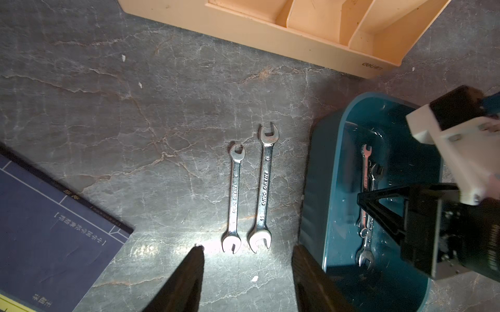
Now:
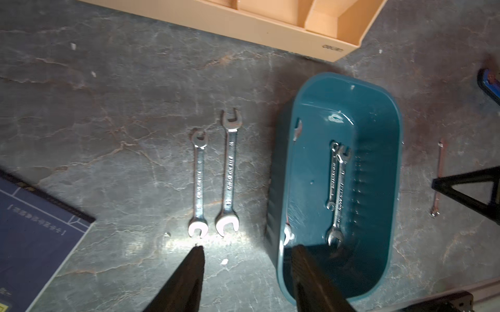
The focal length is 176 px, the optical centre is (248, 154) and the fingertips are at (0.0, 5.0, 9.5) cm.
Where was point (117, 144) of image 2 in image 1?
[158, 155]
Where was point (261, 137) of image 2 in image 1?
[295, 152]
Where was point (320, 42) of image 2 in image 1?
[361, 60]
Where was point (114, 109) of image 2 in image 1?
[157, 120]
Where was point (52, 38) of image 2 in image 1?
[105, 50]
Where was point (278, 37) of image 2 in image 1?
[319, 54]
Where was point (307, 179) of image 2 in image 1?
[339, 196]
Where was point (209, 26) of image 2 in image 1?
[252, 42]
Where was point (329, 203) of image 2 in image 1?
[360, 222]
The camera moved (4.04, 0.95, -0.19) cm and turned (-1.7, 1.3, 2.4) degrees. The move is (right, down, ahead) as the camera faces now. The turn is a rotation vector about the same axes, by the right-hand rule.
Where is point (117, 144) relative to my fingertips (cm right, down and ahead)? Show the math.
Same point in image 1: (158, 155)
Lens distortion: small
Corrected for the turn = (158, 155) rotated by (1.7, -1.3, -2.4) degrees = (153, 154)
Parallax in x = 153 - 117 = 36 px
Pixels from centre = 153 - 248 = -95 px
Depth = (focal length * move right - pixels from centre * move ahead) / parallax = (176 * 4.04 - (-95) * (-0.19)) / 36 = (711.04 - 18.05) / 36 = 692.99 / 36 = 19.2 cm
Right of the camera = (x - centre x) * depth / focal length = (117 - 248) * 19.2 / 176 = -14.3 cm
Down from the camera = (y - centre y) * depth / focal length = (144 - 154) * 19.2 / 176 = -1.1 cm
Offset = (right, down, depth) - fingertips = (-14.3, -1.1, 19.2) - (0.0, 5.0, 9.5) = (-14.3, -6.1, 9.7) cm
Is that point where the fingertips would close? no
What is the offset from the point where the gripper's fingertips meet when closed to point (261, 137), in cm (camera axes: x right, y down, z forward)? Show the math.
Same point in image 1: (295, 152)
Lens distortion: small
Corrected for the turn = (295, 152) rotated by (1.7, -1.3, -2.4) degrees = (291, 145)
Parallax in x = 291 - 261 = 30 px
Pixels from centre = 291 - 248 = 43 px
Depth = (focal length * move right - pixels from centre * move ahead) / parallax = (176 * 4.04 - 43 * (-0.19)) / 30 = (711.04 - (-8.17)) / 30 = 719.21 / 30 = 24.0 cm
Right of the camera = (x - centre x) * depth / focal length = (261 - 248) * 24.0 / 176 = 1.8 cm
Down from the camera = (y - centre y) * depth / focal length = (137 - 154) * 24.0 / 176 = -2.3 cm
Offset = (right, down, depth) - fingertips = (1.8, -2.3, 24.0) - (0.0, 5.0, 9.5) = (1.8, -7.3, 14.5) cm
Is that point where the fingertips would close? no
